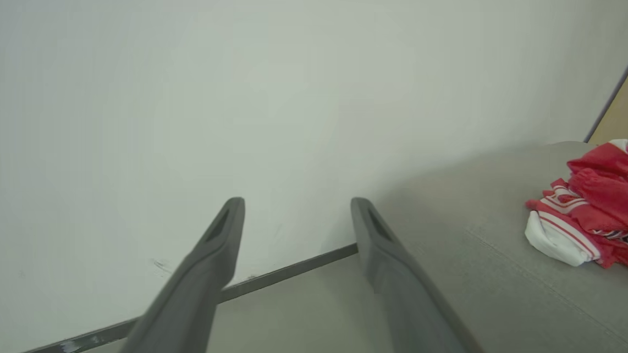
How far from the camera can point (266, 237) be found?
1.968 ft

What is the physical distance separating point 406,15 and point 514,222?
1.306 feet

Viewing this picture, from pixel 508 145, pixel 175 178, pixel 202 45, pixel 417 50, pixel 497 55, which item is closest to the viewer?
pixel 202 45

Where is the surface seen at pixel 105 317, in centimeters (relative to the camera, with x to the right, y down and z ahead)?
(-40.3, 27.4, 49.8)

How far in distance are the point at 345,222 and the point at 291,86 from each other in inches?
15.89

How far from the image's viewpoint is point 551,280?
0.373m

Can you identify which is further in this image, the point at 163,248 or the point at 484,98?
the point at 484,98

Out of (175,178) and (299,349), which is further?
(299,349)

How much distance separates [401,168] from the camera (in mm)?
708

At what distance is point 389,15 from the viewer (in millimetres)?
449

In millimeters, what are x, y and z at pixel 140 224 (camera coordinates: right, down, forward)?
(-285, 79, 432)

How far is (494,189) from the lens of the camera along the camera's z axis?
1.726 feet

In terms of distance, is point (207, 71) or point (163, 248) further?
point (163, 248)

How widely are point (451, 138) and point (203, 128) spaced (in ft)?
2.127

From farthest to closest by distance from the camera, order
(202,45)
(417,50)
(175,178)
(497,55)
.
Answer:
(497,55) → (417,50) → (175,178) → (202,45)

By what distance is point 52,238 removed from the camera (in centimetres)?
37.3

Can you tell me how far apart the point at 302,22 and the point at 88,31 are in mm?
268

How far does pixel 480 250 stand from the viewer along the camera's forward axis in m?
0.438

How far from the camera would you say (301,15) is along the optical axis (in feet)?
1.246

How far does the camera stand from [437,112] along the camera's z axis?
661 mm

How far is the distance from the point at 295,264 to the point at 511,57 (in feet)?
2.554

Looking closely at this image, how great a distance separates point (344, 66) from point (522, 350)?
507 mm

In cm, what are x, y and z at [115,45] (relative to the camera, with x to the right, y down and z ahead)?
(-23.3, -15.4, 29.3)
